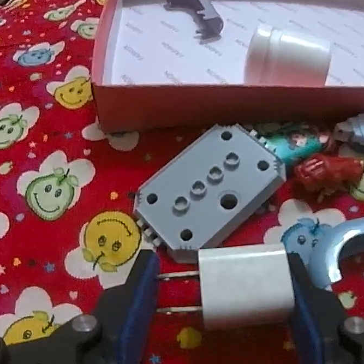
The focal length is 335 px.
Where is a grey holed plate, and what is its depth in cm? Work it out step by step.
Position in the image: (211, 196)
Endpoints: (156, 235), (263, 144)
Span in pixels = sqrt((263 - 156)**2 + (235 - 144)**2) = 140 px
Real span ~ 6.3 cm
Depth = focal length * real span / span in pixels = 335 * 6.3 / 140 = 15.1 cm
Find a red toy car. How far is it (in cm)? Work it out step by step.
Position in the image: (325, 169)
Endpoints: (321, 153), (336, 192)
Span in pixels = sqrt((336 - 321)**2 + (192 - 153)**2) = 42 px
Real span ~ 2.0 cm
Depth = focal length * real span / span in pixels = 335 * 2.0 / 42 = 16.0 cm
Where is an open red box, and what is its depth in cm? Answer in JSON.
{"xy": [285, 104], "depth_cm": 16.7}
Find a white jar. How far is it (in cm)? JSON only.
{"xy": [287, 54], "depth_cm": 16.2}
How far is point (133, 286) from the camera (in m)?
0.09
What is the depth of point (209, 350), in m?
0.11
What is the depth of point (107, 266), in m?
0.13
